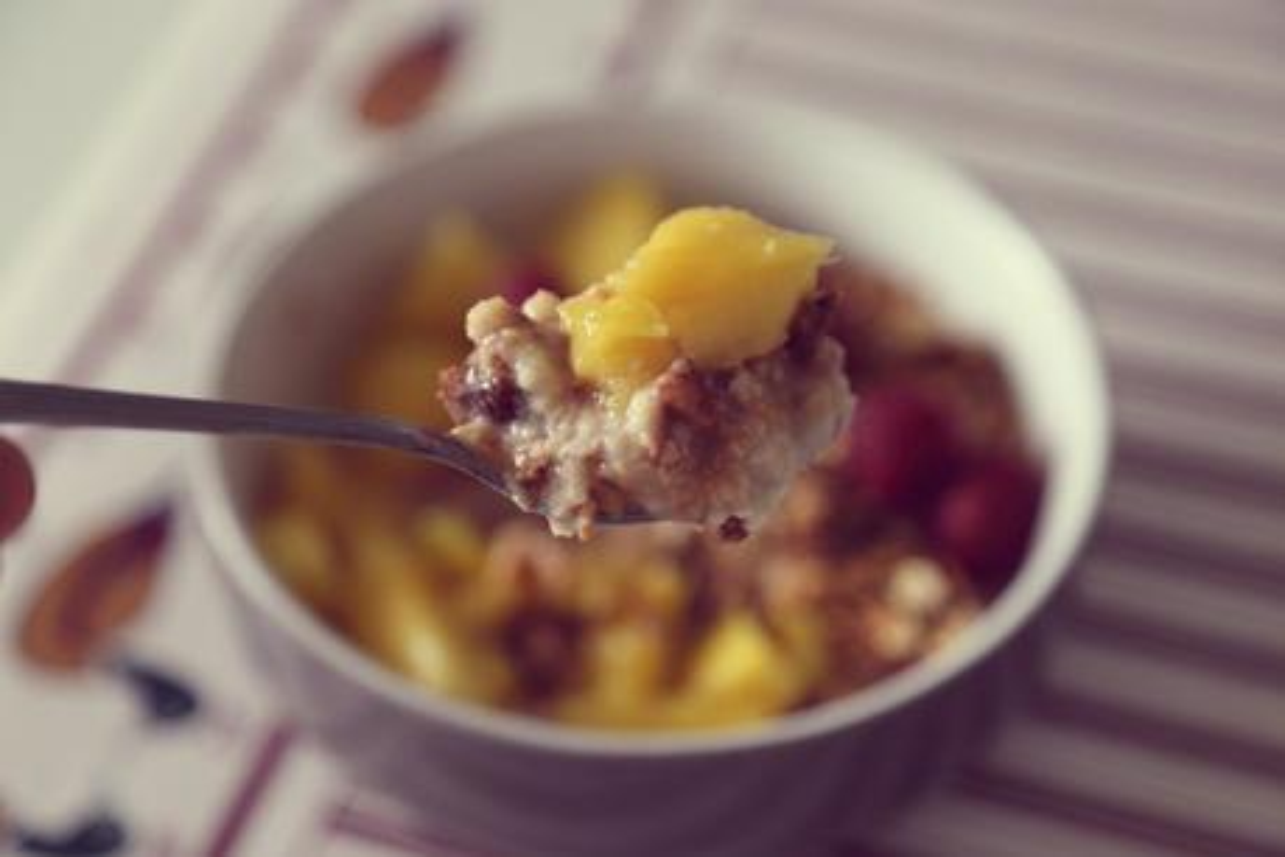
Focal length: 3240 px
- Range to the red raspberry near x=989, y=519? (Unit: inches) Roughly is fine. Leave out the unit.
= 20
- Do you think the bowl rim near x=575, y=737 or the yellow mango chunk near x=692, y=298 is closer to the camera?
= yellow mango chunk
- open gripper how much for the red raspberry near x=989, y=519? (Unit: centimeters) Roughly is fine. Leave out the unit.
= 2
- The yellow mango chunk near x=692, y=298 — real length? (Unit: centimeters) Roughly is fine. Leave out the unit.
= 3
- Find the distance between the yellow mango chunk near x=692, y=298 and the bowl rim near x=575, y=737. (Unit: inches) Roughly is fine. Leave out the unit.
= 3
